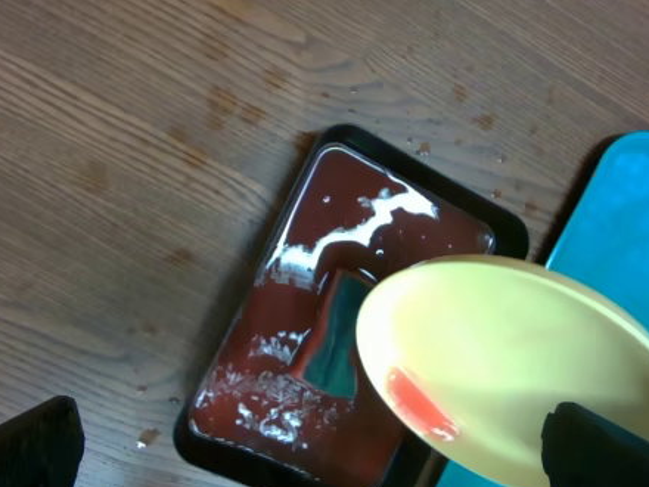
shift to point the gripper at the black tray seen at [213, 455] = Left 8 cm, down 23 cm
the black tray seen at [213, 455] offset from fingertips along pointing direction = 19 cm
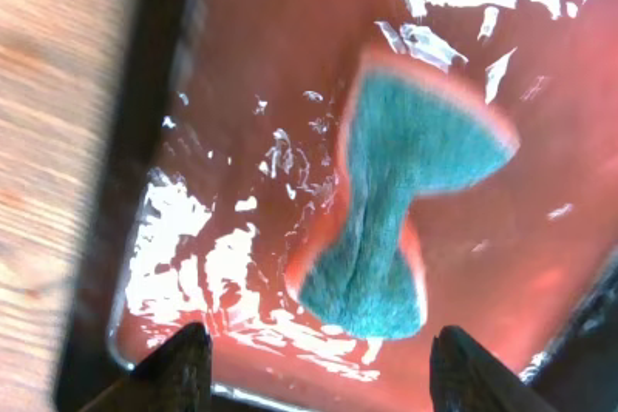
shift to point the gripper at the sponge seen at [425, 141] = Right 3 cm, up 2 cm
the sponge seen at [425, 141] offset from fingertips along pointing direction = 6 cm
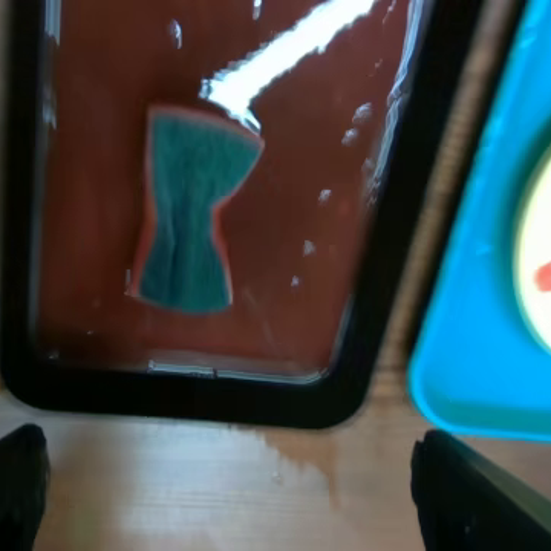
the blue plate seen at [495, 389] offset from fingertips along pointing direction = 18 cm
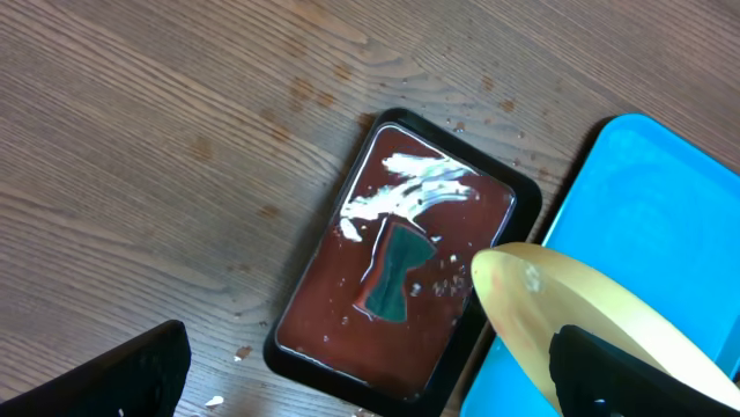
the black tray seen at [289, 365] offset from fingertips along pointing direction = 19 cm
